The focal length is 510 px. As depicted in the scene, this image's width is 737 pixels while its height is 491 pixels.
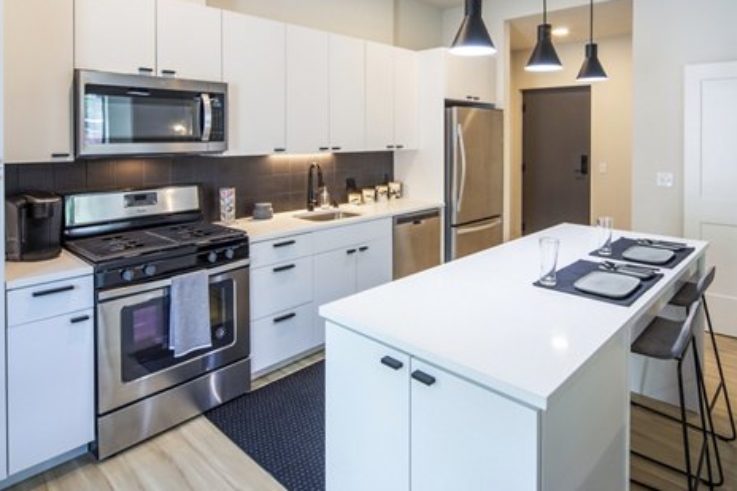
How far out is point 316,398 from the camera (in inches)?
120

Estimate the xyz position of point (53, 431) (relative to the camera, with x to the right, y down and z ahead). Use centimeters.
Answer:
(-138, 81, 239)

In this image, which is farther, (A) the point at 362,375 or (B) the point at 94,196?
(B) the point at 94,196

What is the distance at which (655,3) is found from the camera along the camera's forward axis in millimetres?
3928

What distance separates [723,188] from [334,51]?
10.2 feet

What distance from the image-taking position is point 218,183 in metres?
3.57

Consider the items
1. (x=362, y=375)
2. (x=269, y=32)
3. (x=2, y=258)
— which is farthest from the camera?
(x=269, y=32)

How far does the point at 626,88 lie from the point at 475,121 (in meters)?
2.45

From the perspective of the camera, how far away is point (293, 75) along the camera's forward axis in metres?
3.53

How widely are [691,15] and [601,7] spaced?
2.77 ft

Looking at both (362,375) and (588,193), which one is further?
(588,193)

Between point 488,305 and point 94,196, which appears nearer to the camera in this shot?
point 488,305

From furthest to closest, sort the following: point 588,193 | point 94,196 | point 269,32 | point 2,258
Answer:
point 588,193 > point 269,32 > point 94,196 > point 2,258

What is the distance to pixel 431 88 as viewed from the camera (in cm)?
441

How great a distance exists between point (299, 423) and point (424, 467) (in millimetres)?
1453

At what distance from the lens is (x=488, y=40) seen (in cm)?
228

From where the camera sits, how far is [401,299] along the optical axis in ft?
6.09

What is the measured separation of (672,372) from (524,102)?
15.5ft

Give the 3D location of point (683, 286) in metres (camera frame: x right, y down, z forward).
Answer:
(1.61, 0.21, 2.52)

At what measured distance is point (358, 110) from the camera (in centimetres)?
402

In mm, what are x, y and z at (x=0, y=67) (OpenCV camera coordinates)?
(-1448, -707, 2107)

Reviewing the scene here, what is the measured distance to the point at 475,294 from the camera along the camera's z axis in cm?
191

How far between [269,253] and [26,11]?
65.3 inches
